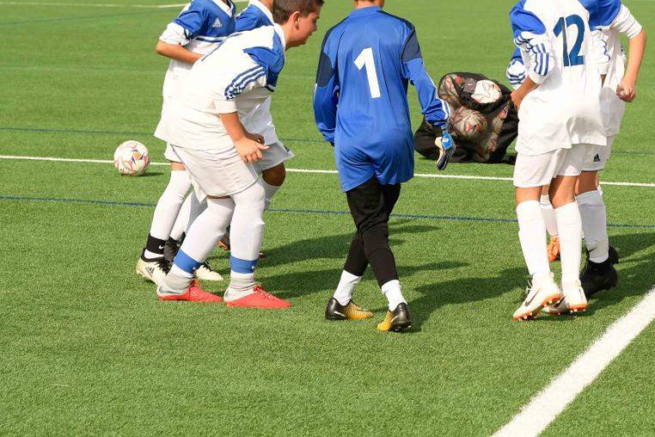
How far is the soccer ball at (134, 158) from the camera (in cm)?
1959.4
